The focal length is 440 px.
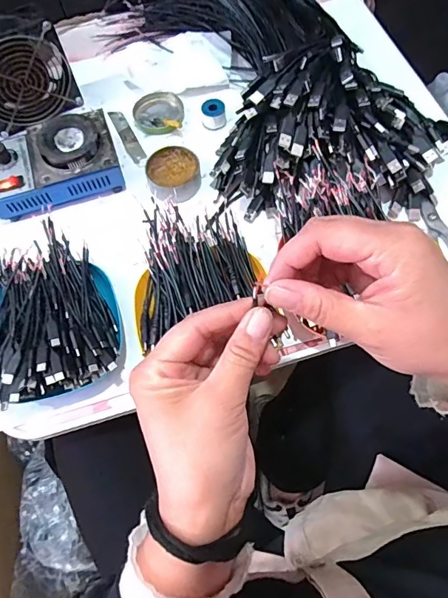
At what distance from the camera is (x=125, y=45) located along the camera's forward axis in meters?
0.62

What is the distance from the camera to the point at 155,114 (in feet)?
1.92

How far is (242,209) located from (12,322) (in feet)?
0.89

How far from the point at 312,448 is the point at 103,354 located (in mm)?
370

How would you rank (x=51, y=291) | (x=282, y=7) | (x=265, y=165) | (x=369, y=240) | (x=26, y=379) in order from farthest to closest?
(x=282, y=7)
(x=265, y=165)
(x=51, y=291)
(x=26, y=379)
(x=369, y=240)

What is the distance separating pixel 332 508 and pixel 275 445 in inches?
12.73

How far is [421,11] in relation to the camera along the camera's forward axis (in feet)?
2.82

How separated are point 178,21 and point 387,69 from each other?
0.31 meters

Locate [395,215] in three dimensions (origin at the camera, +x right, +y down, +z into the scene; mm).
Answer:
(195, -95, 497)

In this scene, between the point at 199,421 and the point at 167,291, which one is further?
the point at 167,291

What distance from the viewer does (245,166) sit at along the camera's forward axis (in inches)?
19.74

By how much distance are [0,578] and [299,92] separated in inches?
29.99

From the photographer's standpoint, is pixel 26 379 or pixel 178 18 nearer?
pixel 26 379

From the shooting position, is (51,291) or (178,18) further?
(178,18)

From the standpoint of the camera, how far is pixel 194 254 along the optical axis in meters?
0.43

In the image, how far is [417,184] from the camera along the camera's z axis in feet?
1.60

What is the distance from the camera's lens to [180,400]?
237mm

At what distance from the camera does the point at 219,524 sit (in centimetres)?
23.1

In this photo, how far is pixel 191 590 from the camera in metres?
0.23

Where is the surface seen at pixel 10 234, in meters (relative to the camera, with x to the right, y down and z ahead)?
(-0.218, -0.065, 0.448)

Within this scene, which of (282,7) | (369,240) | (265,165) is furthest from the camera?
(282,7)

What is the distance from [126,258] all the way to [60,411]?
18.7 cm

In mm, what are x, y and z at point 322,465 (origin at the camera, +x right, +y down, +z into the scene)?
(136, 229, 602)
